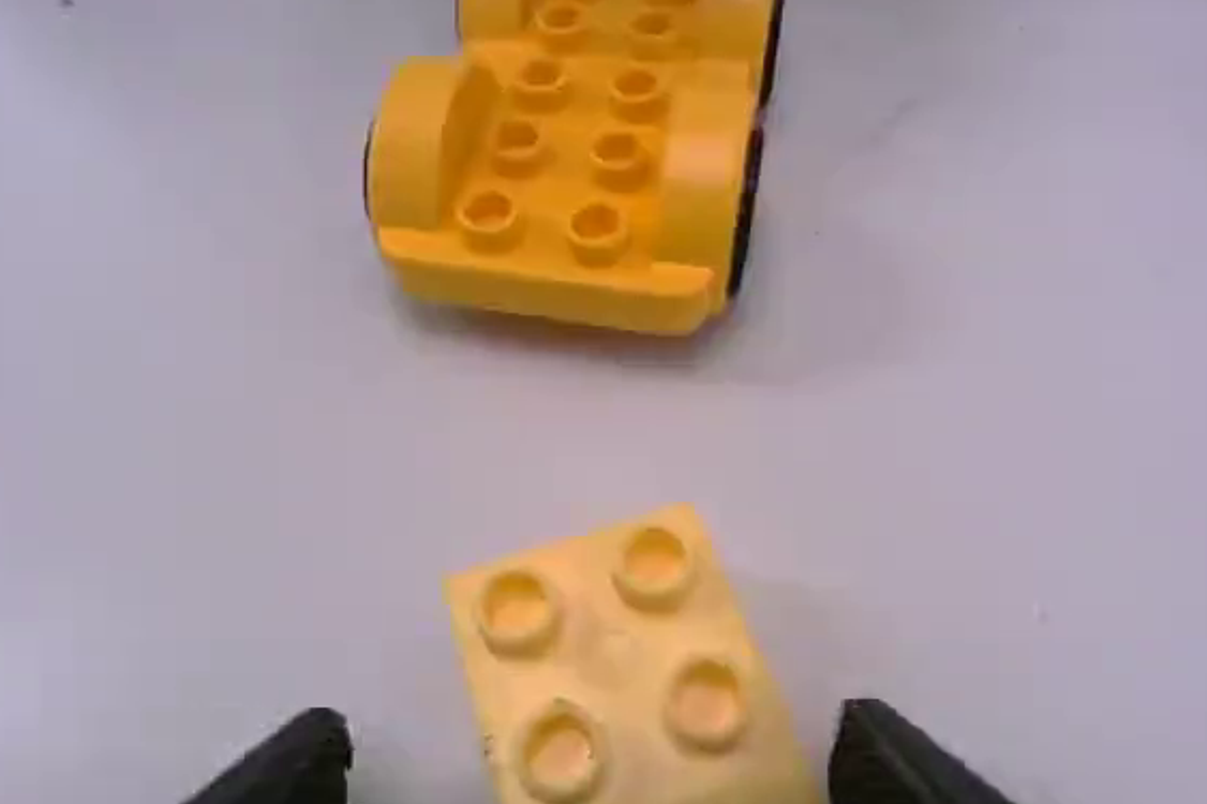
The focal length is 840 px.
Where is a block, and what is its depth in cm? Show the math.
Location: (657, 785)
Opposite edges: (496, 788), (785, 713)
Apparent size = sqrt((785 - 496)^2 + (788 - 713)^2) = 299 px
Real size ≈ 3.0 cm
Depth = focal length * real size / apparent size = 840 * 3.0 / 299 = 8.4 cm
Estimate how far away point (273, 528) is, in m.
0.13
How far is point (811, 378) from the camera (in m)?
0.14
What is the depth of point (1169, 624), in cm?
11.4
